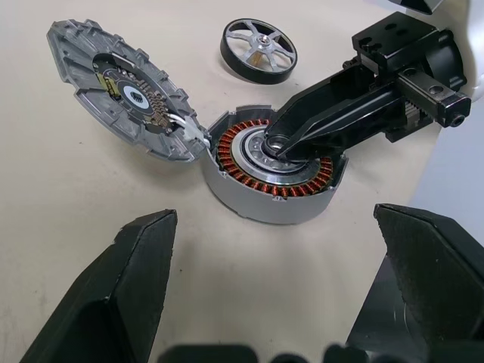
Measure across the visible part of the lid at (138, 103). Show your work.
Physical size ≈ 8.3 cm
Edges: (57, 22), (194, 159)
Size in pixels = √((194 - 57)² + (159 - 22)²) = 194 px
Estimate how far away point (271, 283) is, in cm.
14.8
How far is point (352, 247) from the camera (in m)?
0.170
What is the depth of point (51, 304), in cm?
12.3
